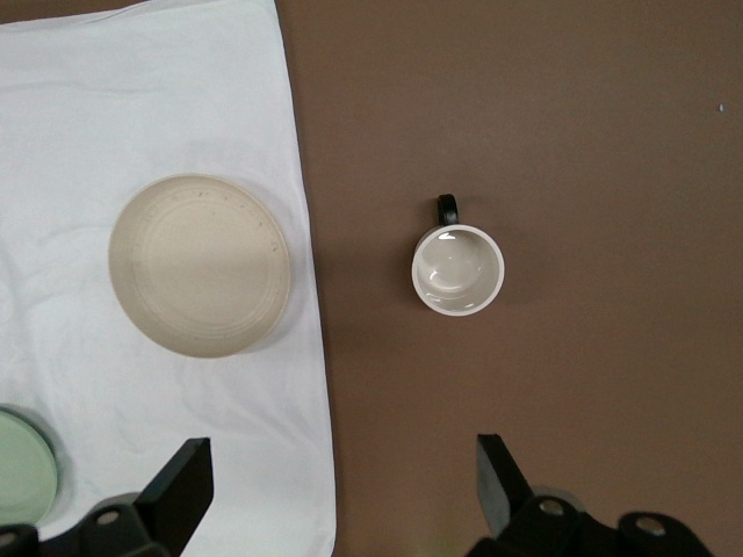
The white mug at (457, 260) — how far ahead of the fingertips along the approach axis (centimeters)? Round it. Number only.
38
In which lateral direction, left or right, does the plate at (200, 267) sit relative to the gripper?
left
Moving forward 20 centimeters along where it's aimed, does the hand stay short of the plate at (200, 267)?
Yes.
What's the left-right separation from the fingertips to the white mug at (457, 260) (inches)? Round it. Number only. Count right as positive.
+5
